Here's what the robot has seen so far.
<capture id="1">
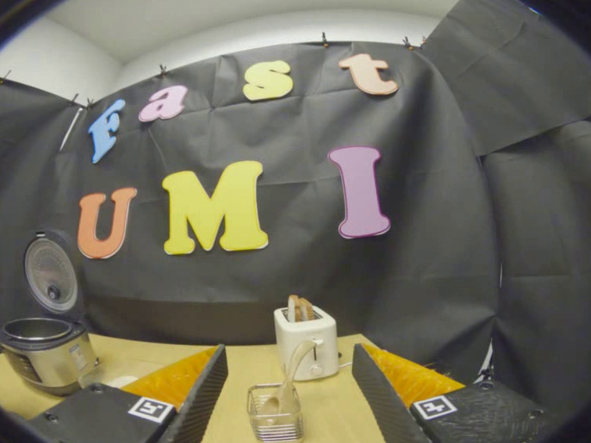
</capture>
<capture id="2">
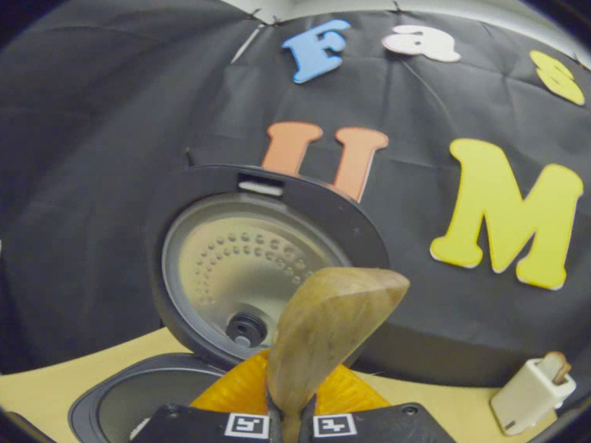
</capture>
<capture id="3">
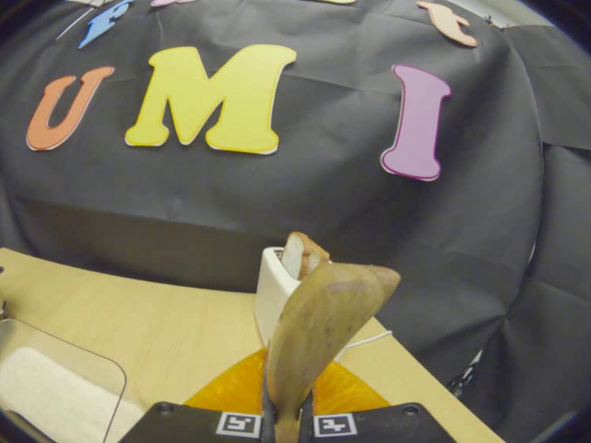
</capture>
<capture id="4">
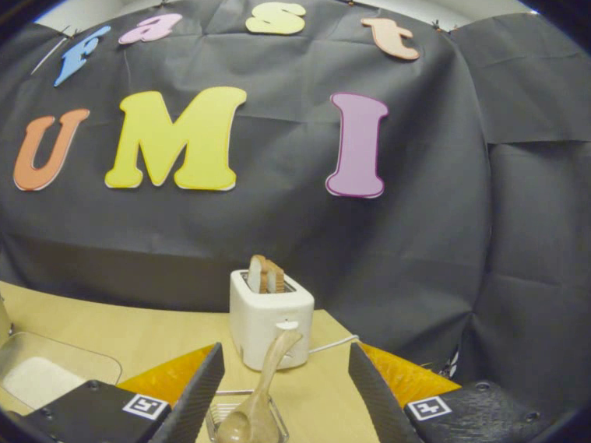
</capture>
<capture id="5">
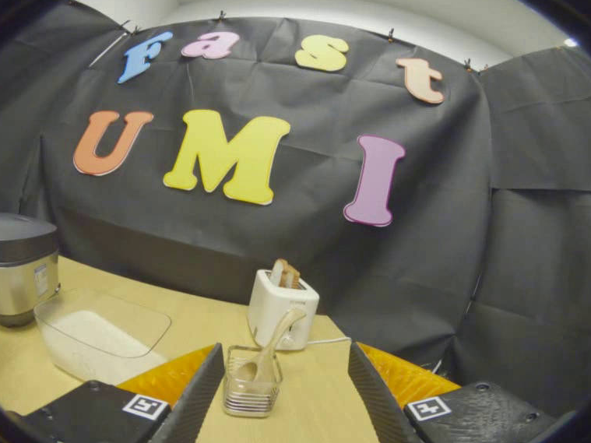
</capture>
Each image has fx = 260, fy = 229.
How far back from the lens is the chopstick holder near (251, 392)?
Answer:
Looks like 10.3 inches.
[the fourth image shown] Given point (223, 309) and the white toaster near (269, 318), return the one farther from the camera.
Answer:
That would be point (223, 309).
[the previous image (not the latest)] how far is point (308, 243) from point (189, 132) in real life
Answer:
17.0 inches
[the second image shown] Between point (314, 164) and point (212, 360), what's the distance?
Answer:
~19.1 inches
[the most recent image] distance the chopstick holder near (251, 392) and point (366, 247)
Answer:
I get 23.0 inches.
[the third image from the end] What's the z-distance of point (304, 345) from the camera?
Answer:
Estimated at 2.9 inches.
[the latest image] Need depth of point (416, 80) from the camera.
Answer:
Roughly 30.1 inches from the viewpoint.
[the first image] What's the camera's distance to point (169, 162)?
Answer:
That's 32.9 inches.
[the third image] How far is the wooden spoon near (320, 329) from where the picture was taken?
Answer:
Roughly 2.9 inches.
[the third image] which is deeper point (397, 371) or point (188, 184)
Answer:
Farther: point (188, 184)
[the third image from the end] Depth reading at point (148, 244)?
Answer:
Point (148, 244) sits about 19.9 inches away.
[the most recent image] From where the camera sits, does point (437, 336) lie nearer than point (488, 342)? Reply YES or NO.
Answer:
NO
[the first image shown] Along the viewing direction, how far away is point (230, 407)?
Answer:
Maybe 14.0 inches.
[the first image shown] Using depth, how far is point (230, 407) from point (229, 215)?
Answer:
Estimated: 23.4 inches.
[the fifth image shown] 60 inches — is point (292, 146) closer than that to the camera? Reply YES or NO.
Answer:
YES
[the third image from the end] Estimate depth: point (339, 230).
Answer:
21.8 inches, roughly.
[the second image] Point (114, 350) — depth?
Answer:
It's about 10.9 inches away.
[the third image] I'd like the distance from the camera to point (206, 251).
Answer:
Depth: 20.7 inches.
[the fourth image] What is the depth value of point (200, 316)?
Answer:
That's 22.0 inches.
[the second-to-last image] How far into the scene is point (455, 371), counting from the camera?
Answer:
Roughly 23.4 inches from the viewpoint.
